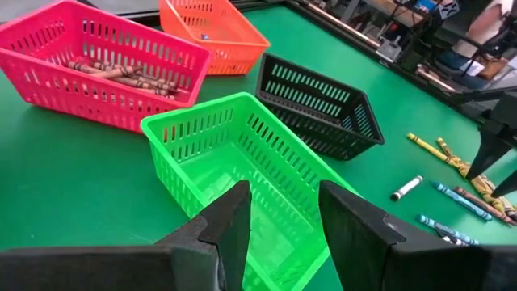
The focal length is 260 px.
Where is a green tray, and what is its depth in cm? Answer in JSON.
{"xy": [258, 169], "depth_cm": 28.0}
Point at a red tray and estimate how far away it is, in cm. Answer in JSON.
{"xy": [105, 69], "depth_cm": 27.8}
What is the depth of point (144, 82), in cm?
28.8
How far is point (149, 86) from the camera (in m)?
0.287
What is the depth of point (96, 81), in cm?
20.4
